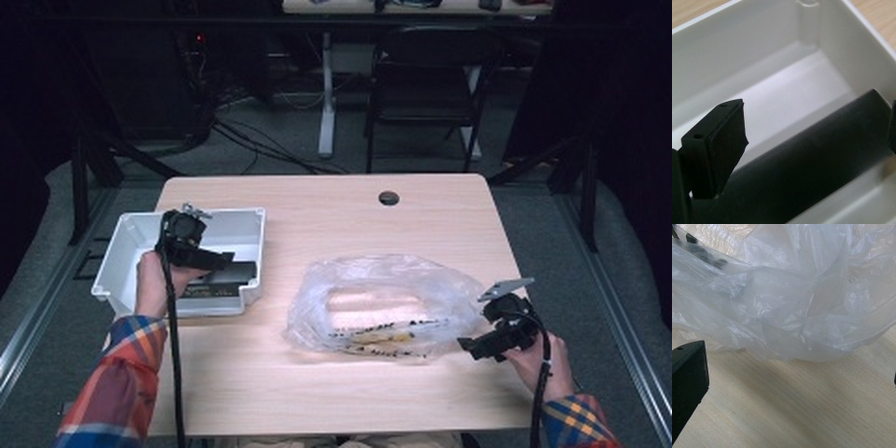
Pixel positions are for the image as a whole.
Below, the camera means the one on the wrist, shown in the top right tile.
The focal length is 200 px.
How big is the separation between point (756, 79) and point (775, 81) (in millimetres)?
21

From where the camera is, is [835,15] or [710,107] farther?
[710,107]

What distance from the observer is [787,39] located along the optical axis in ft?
0.74

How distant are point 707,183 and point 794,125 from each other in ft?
0.46

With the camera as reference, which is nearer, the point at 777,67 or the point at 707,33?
the point at 707,33

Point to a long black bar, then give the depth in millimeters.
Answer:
(810,163), 141 millimeters

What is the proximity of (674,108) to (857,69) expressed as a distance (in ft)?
0.64

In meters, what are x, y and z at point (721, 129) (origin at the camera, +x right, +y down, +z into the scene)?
(-0.024, 0.007, 0.079)

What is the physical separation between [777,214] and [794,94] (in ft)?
0.40

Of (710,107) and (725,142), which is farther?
(710,107)

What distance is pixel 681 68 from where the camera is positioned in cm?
19.3

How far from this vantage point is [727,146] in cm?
8.5

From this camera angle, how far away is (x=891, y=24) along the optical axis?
23.2 cm

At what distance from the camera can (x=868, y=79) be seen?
0.578ft

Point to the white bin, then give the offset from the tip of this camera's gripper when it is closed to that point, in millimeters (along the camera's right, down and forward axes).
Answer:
(712, 74), offset (-93, -41, 106)

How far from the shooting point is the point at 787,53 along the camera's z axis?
0.772 feet

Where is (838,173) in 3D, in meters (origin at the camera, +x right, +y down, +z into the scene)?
(0.038, 0.042, 0.137)

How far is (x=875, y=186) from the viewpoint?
0.18 metres

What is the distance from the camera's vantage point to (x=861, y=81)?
7.38 inches
